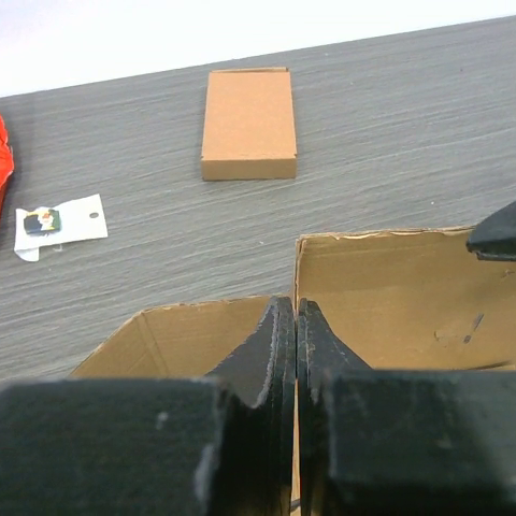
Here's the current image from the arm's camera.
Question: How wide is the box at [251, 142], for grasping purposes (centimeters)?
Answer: around 8.1 cm

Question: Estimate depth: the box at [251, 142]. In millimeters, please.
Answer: around 370 mm

